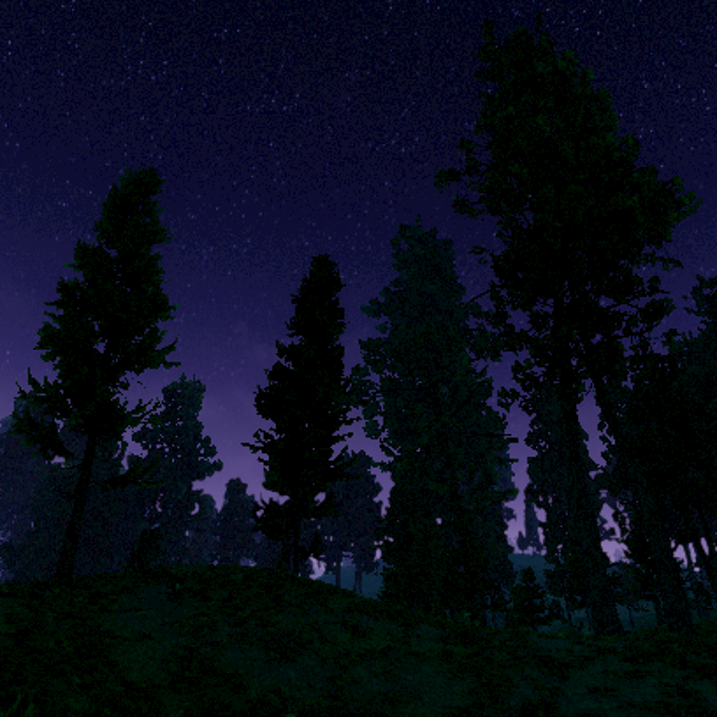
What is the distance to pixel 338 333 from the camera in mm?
29317

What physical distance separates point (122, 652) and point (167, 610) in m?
2.19

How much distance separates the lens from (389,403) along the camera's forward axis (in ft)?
244

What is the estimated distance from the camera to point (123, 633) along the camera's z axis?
14.4m

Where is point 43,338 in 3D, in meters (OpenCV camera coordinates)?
(-10.77, -0.76, 18.92)

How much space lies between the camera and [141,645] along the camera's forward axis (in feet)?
46.3

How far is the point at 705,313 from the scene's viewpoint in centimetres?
6806

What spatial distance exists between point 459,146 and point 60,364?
31312mm

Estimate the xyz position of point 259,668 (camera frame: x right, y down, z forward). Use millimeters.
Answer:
(-2482, 7582, 14460)

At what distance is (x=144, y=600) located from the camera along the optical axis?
53.1 feet

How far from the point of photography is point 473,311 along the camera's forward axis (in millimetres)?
75986

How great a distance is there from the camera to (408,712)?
13327mm

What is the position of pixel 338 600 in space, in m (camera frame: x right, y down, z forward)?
(-0.72, 8.07, 19.69)

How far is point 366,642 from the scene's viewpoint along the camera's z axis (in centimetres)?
1682

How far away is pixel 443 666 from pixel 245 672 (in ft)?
17.4
